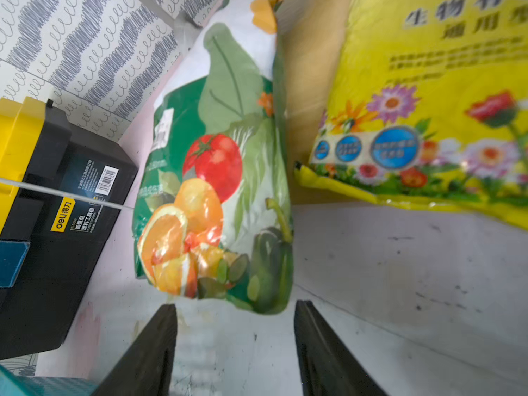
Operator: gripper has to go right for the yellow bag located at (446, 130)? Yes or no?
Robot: yes
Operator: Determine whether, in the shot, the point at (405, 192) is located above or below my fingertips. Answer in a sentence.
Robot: The point at (405, 192) appears above the fingertips in the shot.
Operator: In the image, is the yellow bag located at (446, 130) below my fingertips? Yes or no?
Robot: No.
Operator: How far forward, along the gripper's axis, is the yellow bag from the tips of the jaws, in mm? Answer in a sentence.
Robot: That'd be 10 mm.
